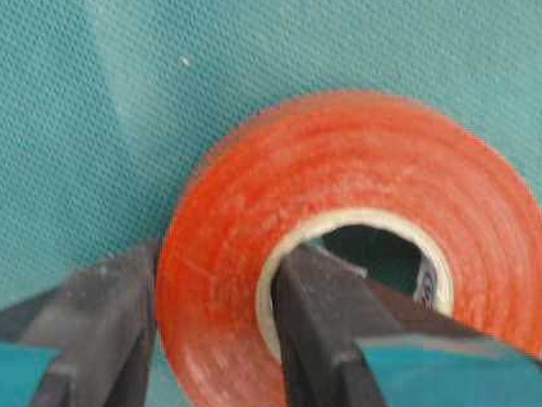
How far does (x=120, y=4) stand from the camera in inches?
6.24

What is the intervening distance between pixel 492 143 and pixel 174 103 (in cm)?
6.5

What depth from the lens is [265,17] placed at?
161mm

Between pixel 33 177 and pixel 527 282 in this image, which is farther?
pixel 33 177

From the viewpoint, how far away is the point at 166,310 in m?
0.14

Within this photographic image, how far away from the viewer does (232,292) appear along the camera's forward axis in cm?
13.6

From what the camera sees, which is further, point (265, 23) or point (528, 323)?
point (265, 23)

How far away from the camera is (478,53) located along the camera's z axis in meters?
0.17

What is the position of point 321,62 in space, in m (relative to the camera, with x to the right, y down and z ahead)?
(0.010, -0.028, 0.164)

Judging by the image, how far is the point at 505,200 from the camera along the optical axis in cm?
13.5

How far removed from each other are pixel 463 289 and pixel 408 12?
61 mm

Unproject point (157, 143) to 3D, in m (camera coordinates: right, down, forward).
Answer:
(-0.023, -0.012, 0.165)

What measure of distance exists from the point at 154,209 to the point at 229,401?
46mm

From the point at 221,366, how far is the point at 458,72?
0.08 m

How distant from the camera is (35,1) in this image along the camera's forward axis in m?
0.16

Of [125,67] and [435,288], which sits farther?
[125,67]

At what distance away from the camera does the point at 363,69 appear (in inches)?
6.49

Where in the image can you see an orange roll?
[395, 161]
